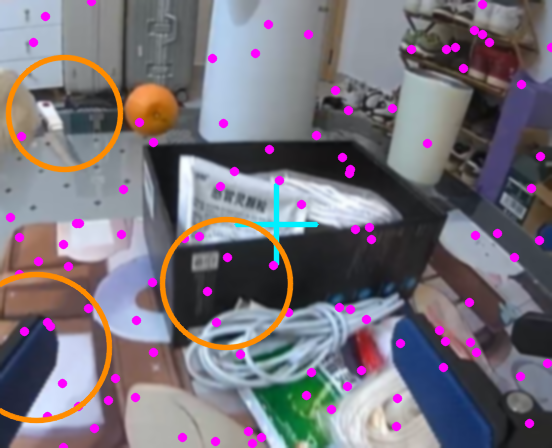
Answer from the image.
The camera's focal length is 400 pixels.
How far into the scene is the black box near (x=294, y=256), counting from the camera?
8.1 inches from the camera.
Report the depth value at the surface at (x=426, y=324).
The surface at (x=426, y=324) sits about 4.2 inches away.
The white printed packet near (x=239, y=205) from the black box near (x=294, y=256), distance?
Estimated: 2.0 inches.
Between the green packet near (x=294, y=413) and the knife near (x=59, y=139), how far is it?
roughly 15.8 inches
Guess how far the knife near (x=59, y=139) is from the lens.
Estimated at 16.4 inches.
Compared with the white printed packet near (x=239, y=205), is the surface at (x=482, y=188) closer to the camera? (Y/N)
N
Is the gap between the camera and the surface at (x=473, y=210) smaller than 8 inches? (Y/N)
N
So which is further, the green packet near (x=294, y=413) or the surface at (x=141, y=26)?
The surface at (x=141, y=26) is further away.
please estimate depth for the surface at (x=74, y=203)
Around 12.5 inches.
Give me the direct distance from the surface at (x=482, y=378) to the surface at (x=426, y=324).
Roughly 1.1 inches.
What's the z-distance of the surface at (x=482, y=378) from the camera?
About 3.2 inches.
